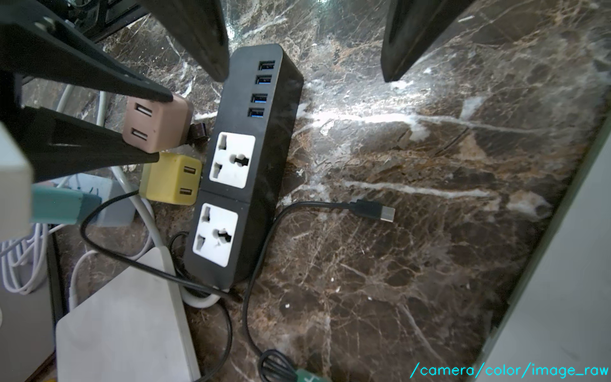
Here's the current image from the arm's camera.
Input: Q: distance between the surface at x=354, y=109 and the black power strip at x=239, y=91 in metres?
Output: About 0.082 metres apart.
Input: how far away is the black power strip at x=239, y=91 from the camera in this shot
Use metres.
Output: Depth: 0.151 metres.
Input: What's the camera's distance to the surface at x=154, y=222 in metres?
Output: About 0.209 metres from the camera.
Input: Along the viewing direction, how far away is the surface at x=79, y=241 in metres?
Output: 0.276 metres or so.
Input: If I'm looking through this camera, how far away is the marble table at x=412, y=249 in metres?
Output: It's about 0.124 metres away.
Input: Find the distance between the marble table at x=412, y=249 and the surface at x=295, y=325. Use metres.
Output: Straight line: 0.092 metres.
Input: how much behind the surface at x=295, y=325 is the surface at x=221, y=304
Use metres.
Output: My estimate is 0.026 metres.
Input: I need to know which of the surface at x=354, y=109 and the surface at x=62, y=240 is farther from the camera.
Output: The more distant is the surface at x=62, y=240.
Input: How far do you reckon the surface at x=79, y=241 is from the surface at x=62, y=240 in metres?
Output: I get 0.045 metres.
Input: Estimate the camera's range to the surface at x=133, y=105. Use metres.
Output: That's 0.163 metres.
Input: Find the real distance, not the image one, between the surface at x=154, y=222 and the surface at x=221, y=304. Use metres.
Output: My estimate is 0.105 metres.
